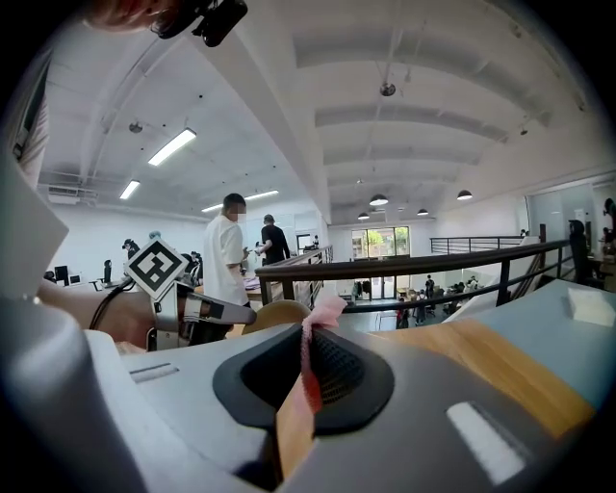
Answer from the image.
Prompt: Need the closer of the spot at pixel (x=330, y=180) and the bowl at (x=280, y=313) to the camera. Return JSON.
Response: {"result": "bowl at (x=280, y=313)"}

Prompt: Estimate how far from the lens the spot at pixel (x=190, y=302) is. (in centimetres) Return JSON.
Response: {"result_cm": 15}

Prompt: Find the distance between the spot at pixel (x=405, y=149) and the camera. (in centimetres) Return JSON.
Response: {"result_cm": 344}

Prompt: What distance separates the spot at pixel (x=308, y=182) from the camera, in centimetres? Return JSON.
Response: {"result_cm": 235}

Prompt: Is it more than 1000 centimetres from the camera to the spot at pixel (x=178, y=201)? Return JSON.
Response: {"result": false}

